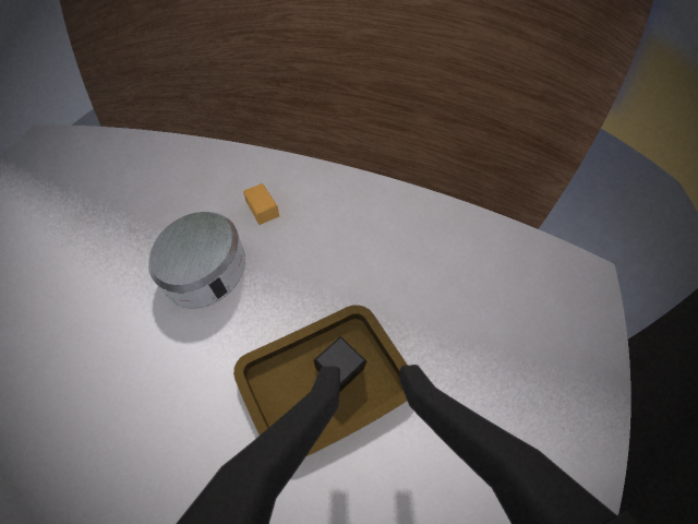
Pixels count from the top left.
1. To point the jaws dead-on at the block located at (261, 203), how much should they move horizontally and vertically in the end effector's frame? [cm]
Shift it 9.6 centimeters left and 10.8 centimeters up.
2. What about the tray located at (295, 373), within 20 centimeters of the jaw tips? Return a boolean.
true
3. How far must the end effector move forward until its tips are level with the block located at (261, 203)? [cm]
It's 14.0 centimeters.
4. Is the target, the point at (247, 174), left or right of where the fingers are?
Should be left.
